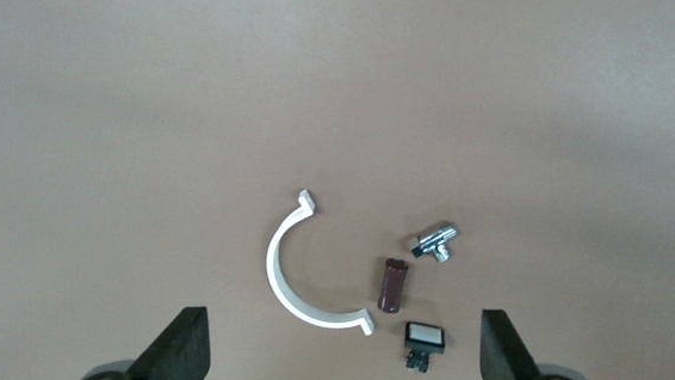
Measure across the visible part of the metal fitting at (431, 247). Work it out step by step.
Actual size ≈ 5.1 cm
Endpoints: (415, 255), (454, 237)
Apparent size = √((454 - 415)² + (255 - 237)²) = 43 px
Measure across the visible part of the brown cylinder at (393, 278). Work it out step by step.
Actual size ≈ 6.6 cm
Endpoints: (387, 312), (397, 259)
Apparent size = √((397 - 387)² + (312 - 259)²) = 54 px
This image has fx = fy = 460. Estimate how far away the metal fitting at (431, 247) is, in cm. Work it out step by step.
Distance = focal length × actual size / apparent size = 460 × 5.1 / 43 = 54.6 cm
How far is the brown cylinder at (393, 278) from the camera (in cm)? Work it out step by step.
Distance = focal length × actual size / apparent size = 460 × 6.6 / 54 = 56.2 cm
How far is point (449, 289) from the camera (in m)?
0.584
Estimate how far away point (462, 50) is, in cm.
52.0
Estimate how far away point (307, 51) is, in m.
0.533
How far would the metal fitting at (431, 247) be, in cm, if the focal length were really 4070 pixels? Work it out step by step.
Distance = focal length × actual size / apparent size = 4070 × 5.1 / 43 = 482.7 cm
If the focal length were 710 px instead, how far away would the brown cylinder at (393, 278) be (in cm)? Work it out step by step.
Distance = focal length × actual size / apparent size = 710 × 6.6 / 54 = 86.8 cm
